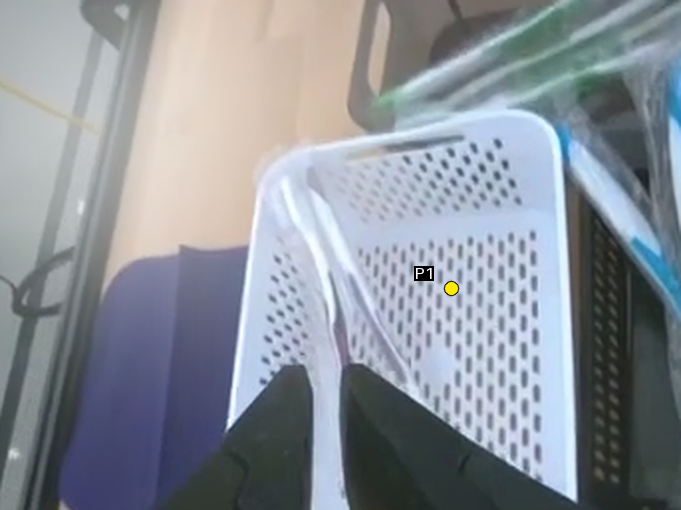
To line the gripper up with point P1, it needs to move ten centimetres right.
